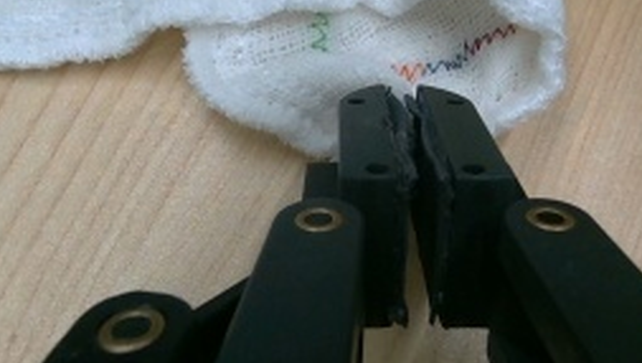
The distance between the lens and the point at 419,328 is 4.0 inches.
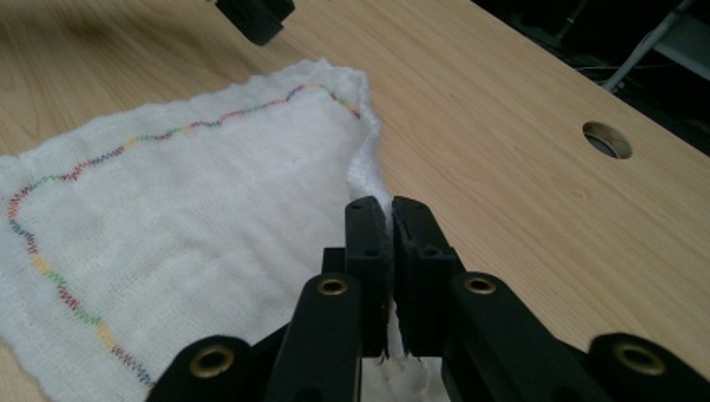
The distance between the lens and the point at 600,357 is 2.2 inches.
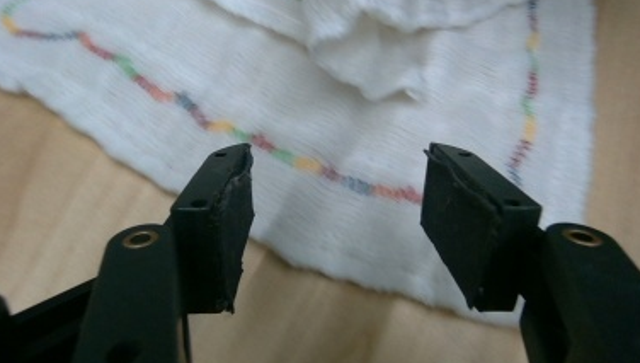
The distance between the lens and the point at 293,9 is 6.4 inches.
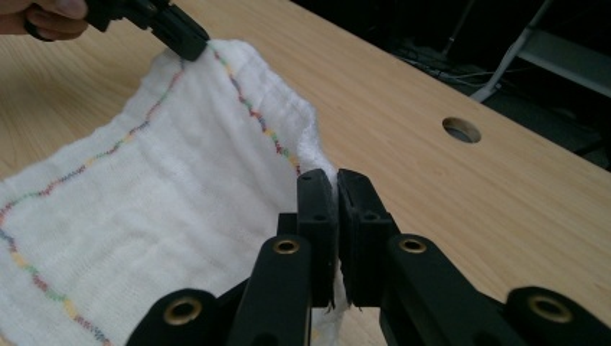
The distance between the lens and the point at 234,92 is 9.6 inches.
